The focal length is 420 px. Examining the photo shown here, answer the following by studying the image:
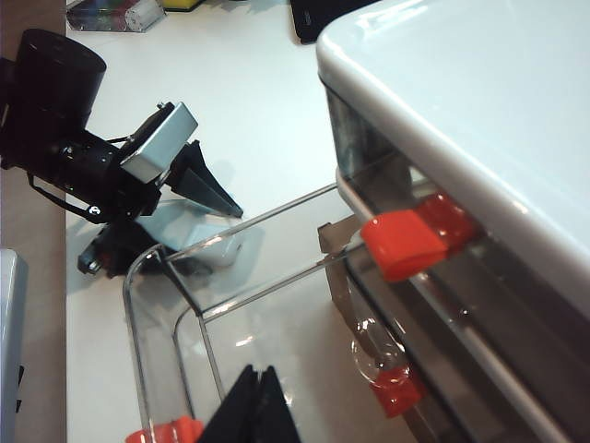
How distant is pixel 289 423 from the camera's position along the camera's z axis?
0.258ft

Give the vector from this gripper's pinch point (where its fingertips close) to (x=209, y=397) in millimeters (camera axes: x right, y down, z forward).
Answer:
(-58, 94, 216)

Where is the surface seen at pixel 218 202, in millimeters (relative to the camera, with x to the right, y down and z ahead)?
(-82, -18, 424)

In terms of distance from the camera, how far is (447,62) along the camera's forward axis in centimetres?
10.7

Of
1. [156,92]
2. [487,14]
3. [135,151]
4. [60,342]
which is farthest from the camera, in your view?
[156,92]

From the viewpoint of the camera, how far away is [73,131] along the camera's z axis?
1.145 ft

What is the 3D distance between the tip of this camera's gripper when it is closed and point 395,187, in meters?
0.06

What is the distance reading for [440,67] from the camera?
0.348 feet

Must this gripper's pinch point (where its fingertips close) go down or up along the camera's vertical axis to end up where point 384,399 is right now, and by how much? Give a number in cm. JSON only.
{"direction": "down", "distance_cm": 3.9}

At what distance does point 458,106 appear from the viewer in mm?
95

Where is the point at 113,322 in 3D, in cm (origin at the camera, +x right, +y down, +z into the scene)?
(-16.6, 9.1, 37.5)

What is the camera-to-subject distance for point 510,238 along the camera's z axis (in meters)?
0.08

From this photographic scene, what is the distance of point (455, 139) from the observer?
0.287ft

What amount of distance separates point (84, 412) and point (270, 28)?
63.6 cm

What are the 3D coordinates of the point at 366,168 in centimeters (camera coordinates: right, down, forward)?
(2.1, -1.6, 13.2)

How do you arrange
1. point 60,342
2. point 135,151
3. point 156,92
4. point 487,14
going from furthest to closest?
point 156,92 → point 60,342 → point 135,151 → point 487,14

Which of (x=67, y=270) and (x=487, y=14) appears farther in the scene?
(x=67, y=270)

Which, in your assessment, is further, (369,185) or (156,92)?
(156,92)

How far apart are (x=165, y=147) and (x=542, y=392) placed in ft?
0.99

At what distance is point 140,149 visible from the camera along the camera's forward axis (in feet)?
1.03

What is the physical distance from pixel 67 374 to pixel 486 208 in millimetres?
375

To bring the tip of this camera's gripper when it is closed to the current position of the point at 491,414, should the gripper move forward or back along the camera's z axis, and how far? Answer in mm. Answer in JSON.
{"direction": "forward", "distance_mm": 43}

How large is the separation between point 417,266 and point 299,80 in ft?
1.76

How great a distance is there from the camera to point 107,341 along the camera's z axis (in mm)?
364

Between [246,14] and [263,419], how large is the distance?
0.83m

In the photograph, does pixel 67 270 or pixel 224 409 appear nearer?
pixel 224 409

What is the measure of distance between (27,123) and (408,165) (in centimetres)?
33.7
